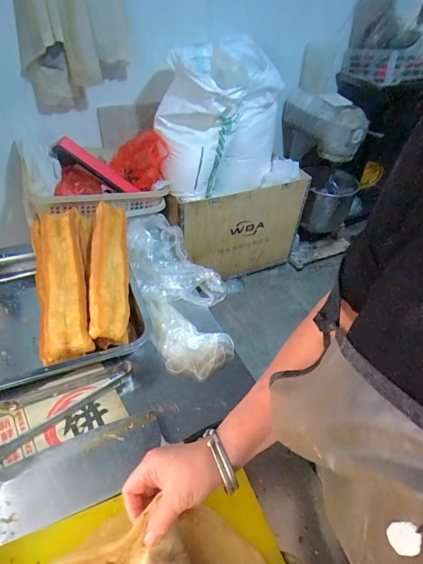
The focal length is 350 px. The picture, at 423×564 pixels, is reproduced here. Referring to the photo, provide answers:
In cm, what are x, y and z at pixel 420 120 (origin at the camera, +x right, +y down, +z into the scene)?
(126.4, -97.1, 208.9)

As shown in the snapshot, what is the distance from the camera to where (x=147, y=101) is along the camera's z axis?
1.548m

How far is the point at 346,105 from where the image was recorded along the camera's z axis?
1.657 metres

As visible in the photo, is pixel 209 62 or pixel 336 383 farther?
pixel 209 62

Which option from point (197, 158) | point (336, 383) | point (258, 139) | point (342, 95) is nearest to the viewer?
point (336, 383)

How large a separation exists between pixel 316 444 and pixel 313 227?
188.1cm

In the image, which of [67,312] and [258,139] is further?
[258,139]

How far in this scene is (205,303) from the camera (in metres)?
0.635

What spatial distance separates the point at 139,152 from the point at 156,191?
168 millimetres

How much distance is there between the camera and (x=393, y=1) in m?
1.935

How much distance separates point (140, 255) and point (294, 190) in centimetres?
117.3

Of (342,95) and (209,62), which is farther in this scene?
(342,95)

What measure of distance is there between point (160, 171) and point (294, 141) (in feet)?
2.875

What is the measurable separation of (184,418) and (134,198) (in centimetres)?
102.1

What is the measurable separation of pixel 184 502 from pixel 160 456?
0.047 meters

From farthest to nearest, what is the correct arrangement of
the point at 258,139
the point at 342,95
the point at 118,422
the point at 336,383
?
the point at 342,95, the point at 258,139, the point at 118,422, the point at 336,383

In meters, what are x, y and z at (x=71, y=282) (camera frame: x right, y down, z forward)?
(-0.224, 0.000, 0.553)

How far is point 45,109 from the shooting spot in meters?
1.169

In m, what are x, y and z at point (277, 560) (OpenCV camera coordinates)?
(0.070, 0.296, 0.368)

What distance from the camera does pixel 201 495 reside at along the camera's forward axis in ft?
1.089

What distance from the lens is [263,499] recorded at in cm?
41.5

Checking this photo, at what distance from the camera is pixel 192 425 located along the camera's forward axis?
461 millimetres

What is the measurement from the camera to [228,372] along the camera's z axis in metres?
0.540
